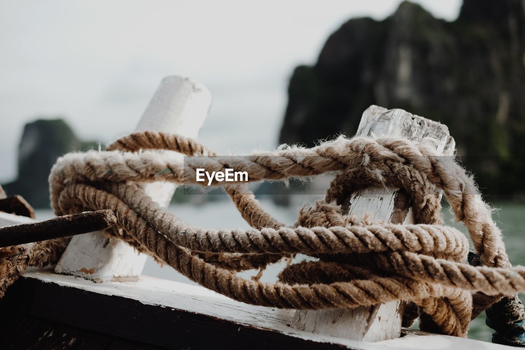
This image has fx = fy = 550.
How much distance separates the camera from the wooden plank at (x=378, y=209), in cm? about 66.0cm
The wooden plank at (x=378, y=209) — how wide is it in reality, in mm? about 83mm
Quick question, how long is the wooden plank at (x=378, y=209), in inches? about 11.0in
